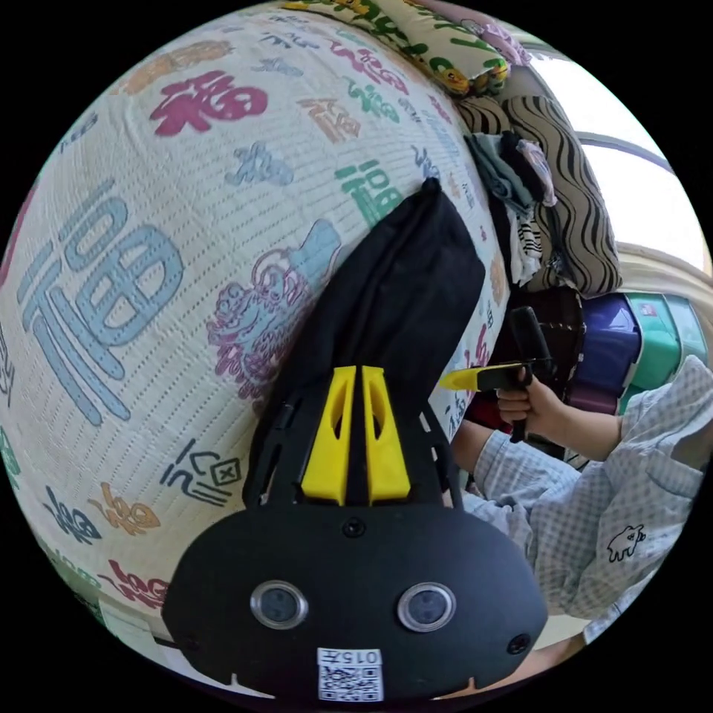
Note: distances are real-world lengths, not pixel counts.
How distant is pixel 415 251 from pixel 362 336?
0.332 feet

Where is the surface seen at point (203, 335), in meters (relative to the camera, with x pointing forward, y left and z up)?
(0.099, 0.089, 0.017)

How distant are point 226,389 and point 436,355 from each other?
18.6cm

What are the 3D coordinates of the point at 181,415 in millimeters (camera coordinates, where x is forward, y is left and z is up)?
(94, 105, -30)

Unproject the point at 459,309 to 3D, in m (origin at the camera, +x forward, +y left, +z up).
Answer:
(0.220, -0.115, 0.064)

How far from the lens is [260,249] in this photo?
0.362 feet

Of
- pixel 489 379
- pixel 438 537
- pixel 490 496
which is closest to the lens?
pixel 438 537

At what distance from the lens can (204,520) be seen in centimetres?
10.2

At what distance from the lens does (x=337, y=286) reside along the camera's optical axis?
14.1cm

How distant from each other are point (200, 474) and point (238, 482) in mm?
28

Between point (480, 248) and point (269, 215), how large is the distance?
1.332 ft

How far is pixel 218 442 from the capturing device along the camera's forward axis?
0.110 m

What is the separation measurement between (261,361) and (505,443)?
0.478m

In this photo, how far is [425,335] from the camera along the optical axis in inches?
7.52

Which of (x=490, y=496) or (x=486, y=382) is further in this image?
(x=490, y=496)

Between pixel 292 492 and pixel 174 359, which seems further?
pixel 174 359

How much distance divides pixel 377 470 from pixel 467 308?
0.761ft

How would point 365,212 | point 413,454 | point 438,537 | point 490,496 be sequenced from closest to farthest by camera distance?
point 438,537 < point 413,454 < point 365,212 < point 490,496

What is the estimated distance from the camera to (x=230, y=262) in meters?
0.101

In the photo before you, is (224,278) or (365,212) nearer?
(224,278)

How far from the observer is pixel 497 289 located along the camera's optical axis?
437 millimetres

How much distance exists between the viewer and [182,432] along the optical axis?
0.308 ft

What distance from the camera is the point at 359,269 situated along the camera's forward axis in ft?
0.494
